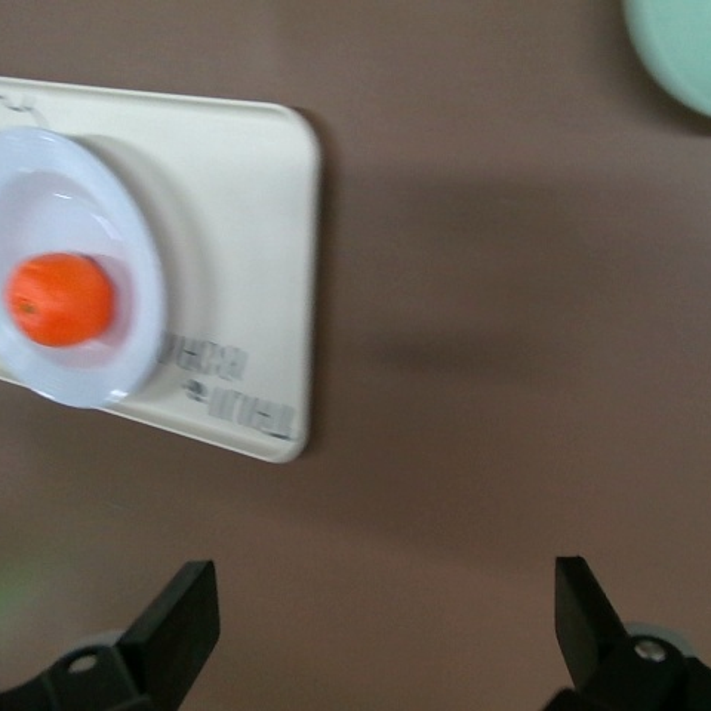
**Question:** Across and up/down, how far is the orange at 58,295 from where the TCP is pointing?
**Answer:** Left: 26.5 cm; up: 7.5 cm

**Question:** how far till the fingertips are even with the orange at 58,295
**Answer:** 28.0 cm

